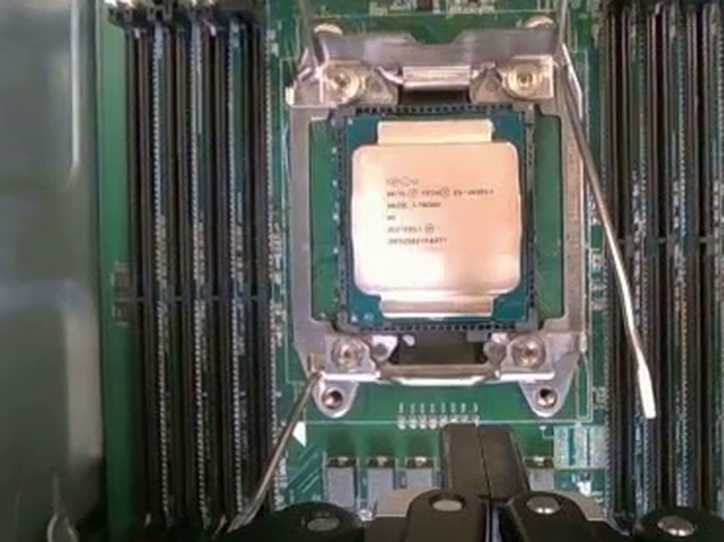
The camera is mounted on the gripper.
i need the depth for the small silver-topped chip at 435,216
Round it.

about 19 centimetres

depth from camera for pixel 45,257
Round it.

about 19 centimetres

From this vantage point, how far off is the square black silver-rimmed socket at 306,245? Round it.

about 20 centimetres

